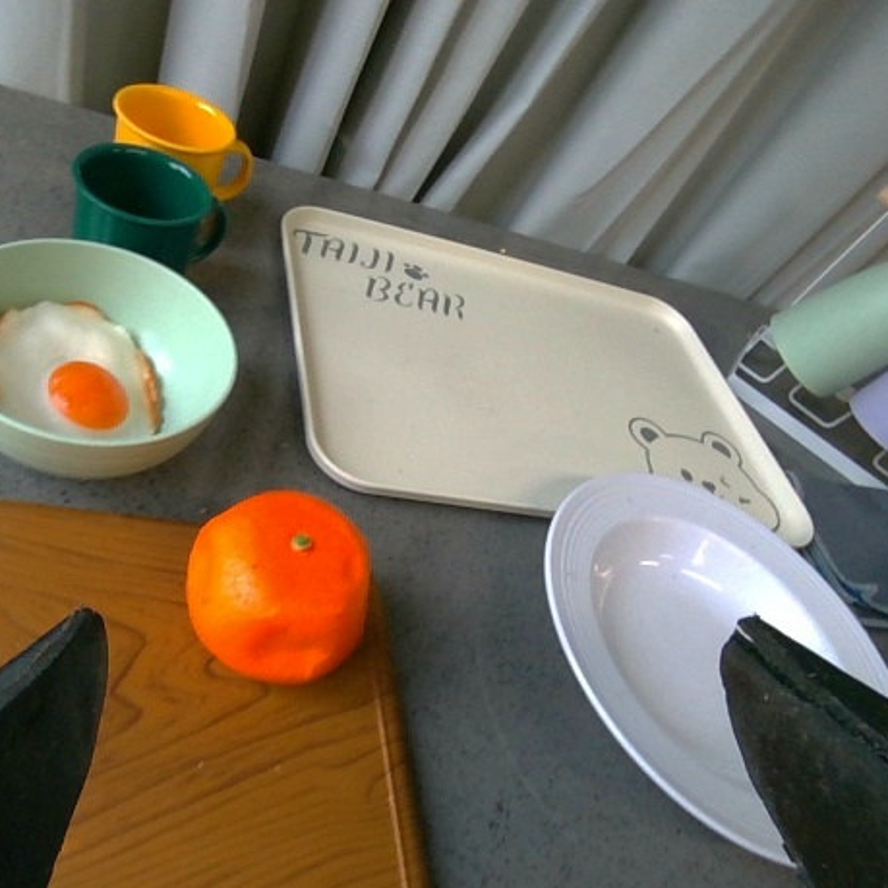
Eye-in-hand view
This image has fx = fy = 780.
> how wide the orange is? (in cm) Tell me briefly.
Probably around 6.9 cm.
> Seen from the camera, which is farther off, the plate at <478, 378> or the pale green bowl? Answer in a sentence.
It's the plate.
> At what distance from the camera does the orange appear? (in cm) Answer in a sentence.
I'd estimate 27.6 cm.
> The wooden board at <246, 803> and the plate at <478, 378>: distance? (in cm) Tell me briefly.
Straight line: 32.7 cm.
